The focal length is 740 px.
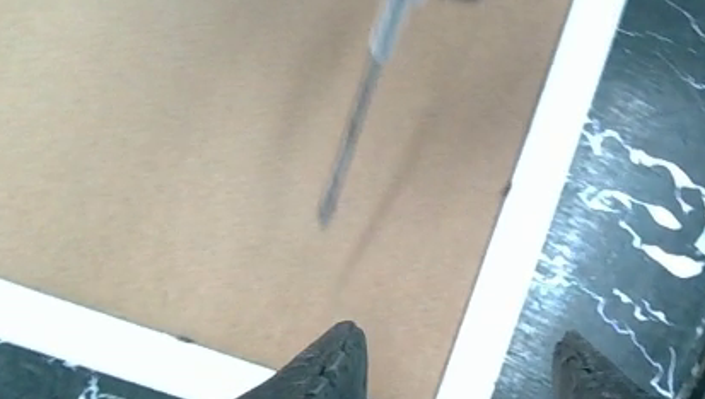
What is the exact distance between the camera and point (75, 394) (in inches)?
10.95

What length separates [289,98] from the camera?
0.271m

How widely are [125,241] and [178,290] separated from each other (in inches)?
0.96

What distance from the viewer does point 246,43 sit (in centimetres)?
27.3

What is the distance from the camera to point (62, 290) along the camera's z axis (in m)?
0.264

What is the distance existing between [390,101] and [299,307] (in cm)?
8.0

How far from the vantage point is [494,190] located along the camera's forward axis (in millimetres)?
266

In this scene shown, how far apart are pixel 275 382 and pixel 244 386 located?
0.154m

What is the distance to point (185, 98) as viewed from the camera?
271 millimetres

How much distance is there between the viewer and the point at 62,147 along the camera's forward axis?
269 mm

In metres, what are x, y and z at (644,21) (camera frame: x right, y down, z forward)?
(0.120, -0.074, 0.295)

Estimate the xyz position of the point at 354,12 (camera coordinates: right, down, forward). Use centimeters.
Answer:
(0.2, -6.7, 27.4)

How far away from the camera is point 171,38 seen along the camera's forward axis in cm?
27.3

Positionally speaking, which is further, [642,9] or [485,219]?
[642,9]

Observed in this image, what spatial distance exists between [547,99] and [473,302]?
0.262 ft

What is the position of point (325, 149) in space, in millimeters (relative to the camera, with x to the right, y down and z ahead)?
(-9, -18, 269)

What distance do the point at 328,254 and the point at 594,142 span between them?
4.58 inches

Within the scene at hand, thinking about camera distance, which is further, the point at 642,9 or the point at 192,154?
the point at 642,9

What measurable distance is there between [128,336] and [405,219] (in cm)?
10.2

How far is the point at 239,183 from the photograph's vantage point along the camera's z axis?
268 mm

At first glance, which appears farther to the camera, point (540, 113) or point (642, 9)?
point (642, 9)
